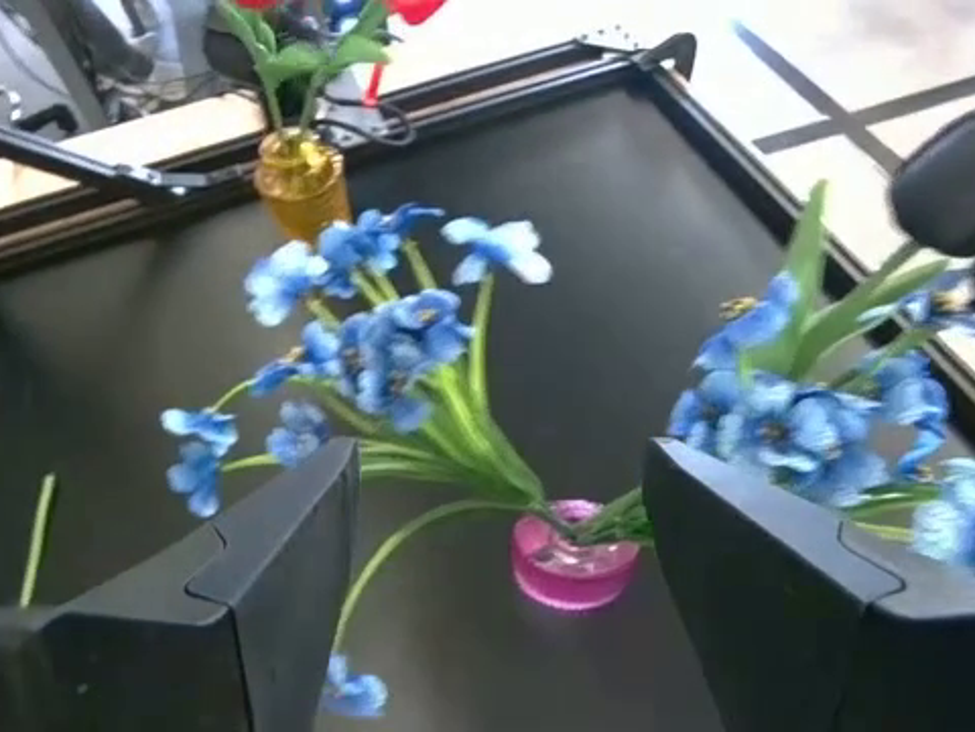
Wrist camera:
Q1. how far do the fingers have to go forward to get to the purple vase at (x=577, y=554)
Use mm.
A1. Close to 201 millimetres.

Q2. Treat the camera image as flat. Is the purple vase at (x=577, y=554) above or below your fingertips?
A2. The purple vase at (x=577, y=554) appears below the fingertips in the camera image.

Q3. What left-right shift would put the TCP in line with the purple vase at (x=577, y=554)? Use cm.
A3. 5.5 centimetres right to line up with the purple vase at (x=577, y=554).

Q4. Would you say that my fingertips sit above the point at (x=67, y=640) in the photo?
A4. Yes.

